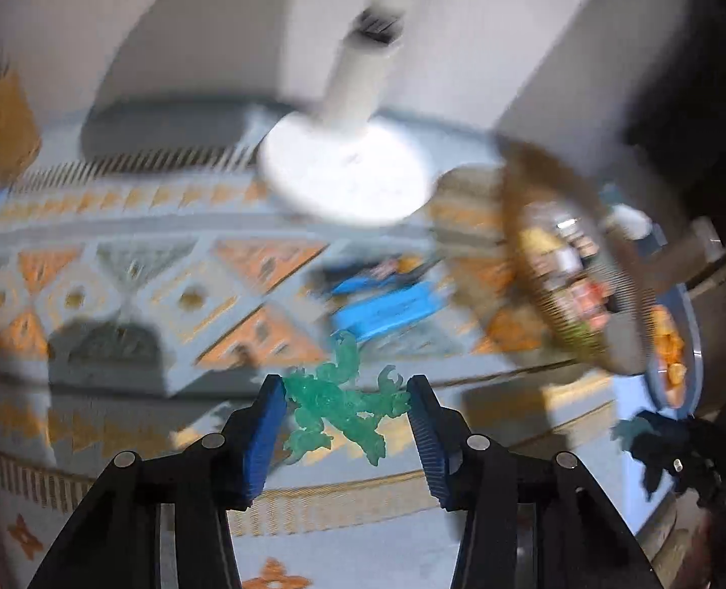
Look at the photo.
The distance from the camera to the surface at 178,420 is 15.1 centimeters.
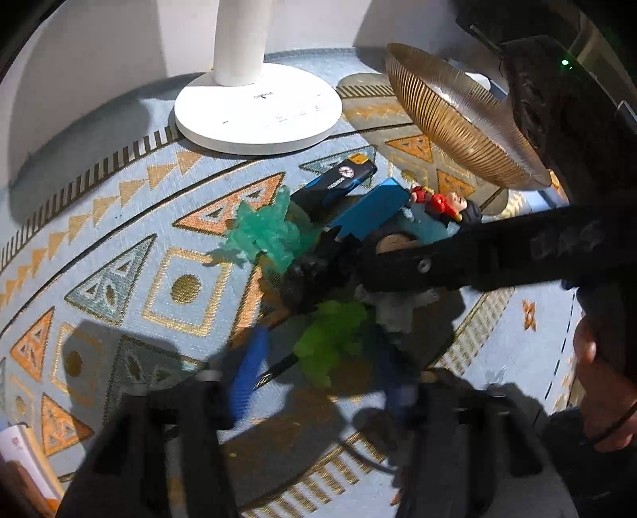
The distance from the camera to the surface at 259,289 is 13.6 centimeters.
